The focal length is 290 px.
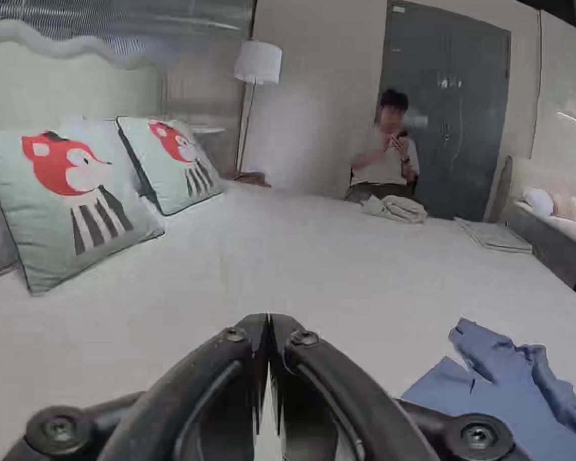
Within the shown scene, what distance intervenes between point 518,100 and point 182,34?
3278 millimetres

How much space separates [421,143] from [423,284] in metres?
2.386

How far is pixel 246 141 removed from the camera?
2930mm

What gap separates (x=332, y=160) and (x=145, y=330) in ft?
8.704

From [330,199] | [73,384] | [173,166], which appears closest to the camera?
[73,384]

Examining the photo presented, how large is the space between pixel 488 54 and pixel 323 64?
1.819m

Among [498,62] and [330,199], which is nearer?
[330,199]

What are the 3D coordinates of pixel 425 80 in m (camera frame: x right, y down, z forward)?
(1.397, -1.457, 2.389)

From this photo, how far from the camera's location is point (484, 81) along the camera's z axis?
88.33 inches

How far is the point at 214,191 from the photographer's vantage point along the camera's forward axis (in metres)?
1.147

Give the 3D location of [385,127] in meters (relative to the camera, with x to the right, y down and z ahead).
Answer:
(0.660, -0.670, 1.755)

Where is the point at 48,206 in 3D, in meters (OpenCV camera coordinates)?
(-0.512, -0.036, 0.470)

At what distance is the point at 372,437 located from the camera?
0.172ft

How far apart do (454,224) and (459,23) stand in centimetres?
243.3

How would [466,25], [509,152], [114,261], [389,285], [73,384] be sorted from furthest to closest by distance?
[509,152], [466,25], [389,285], [114,261], [73,384]

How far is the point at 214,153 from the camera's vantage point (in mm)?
2322

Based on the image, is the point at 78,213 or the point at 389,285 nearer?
the point at 78,213

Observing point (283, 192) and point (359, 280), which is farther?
point (283, 192)

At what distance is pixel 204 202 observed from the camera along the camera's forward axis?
1.086 meters

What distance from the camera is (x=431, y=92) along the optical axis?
242.0 centimetres

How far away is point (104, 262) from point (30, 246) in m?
0.184

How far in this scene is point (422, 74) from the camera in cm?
237.5

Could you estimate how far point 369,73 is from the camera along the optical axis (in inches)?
97.30
